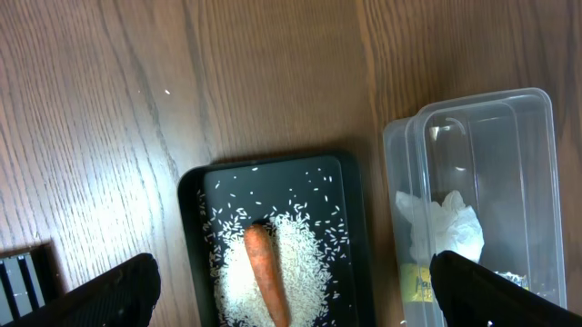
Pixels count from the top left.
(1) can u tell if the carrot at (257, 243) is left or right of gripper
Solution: Left
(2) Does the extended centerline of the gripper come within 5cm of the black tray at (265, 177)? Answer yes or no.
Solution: No
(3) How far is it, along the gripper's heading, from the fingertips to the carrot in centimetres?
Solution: 17.7cm
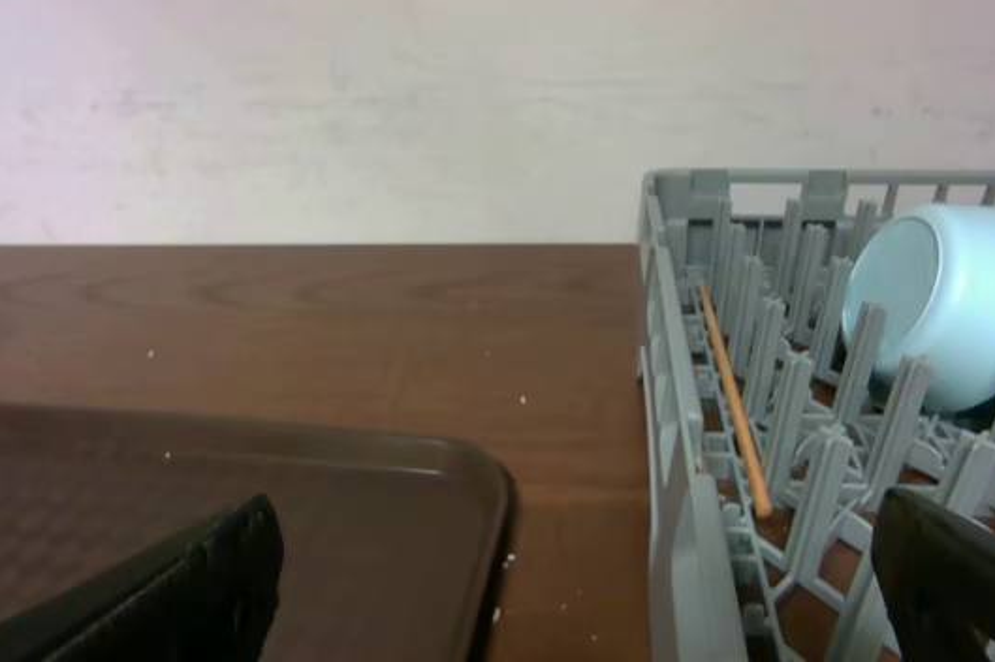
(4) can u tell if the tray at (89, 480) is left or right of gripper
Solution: Left
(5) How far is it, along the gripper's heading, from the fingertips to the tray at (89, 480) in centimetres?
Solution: 19.6cm
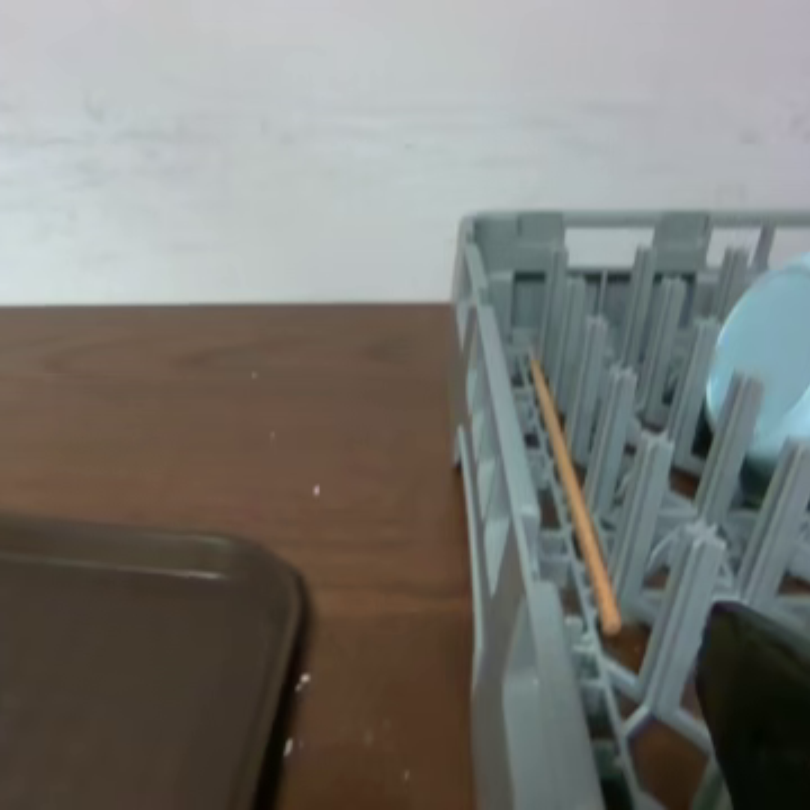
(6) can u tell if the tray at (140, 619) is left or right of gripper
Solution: Left
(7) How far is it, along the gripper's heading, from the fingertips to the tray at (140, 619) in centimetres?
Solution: 18.0cm
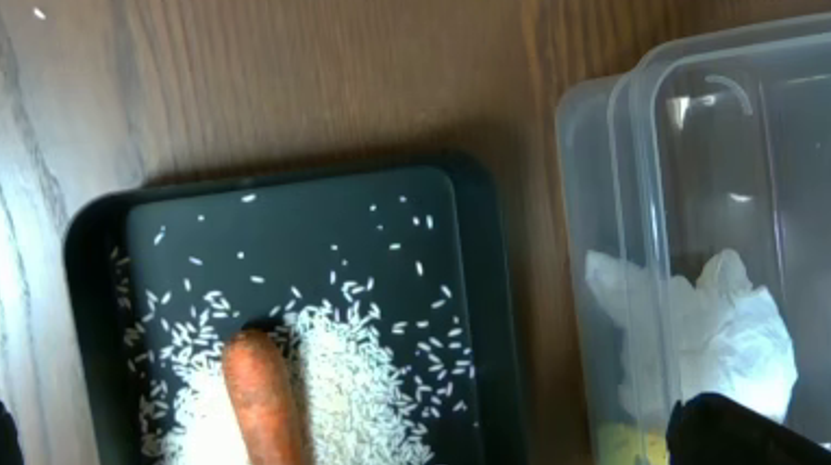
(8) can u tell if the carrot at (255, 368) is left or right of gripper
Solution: Left
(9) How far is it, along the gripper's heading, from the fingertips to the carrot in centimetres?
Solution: 17.9cm
